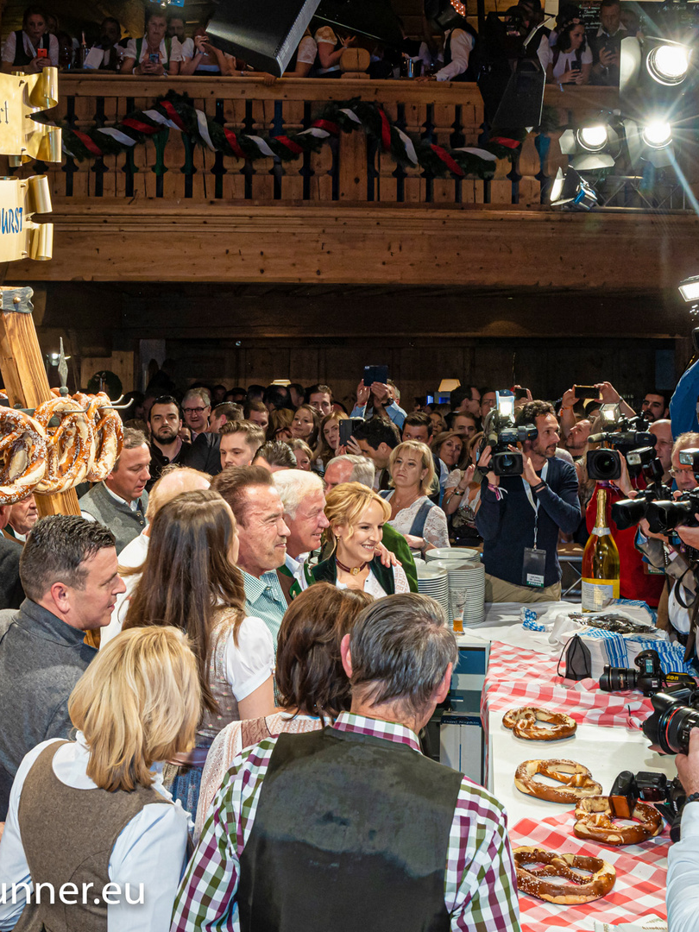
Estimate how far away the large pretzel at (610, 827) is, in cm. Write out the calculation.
Endpoints: (574, 813), (660, 825)
True size ≈ 21.3 cm
Size in pixels = √((660 − 574)² + (825 − 813)²) = 87 px
Focal length ≈ 980 px
Distance from the camera = focal length × true size / size in pixels = 980 × 21.3 / 87 = 239.9 cm
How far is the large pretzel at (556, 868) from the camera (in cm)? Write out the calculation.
Endpoints: (513, 861), (615, 879)
True size ≈ 22.8 cm
Size in pixels = √((615 − 513)² + (879 − 861)²) = 104 px
Distance from the camera = focal length × true size / size in pixels = 980 × 22.8 / 104 = 214.8 cm
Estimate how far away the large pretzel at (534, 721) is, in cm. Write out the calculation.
Endpoints: (502, 719), (576, 729)
True size ≈ 22.7 cm
Size in pixels = √((576 − 502)² + (729 − 719)²) = 75 px
Distance from the camera = focal length × true size / size in pixels = 980 × 22.7 / 75 = 296.6 cm
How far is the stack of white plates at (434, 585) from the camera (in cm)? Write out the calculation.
Endpoints: (417, 561), (445, 609)
True size ≈ 21.6 cm
Size in pixels = √((445 − 417)² + (609 − 561)²) = 56 px
Distance from the camera = focal length × true size / size in pixels = 980 × 21.6 / 56 = 378.0 cm
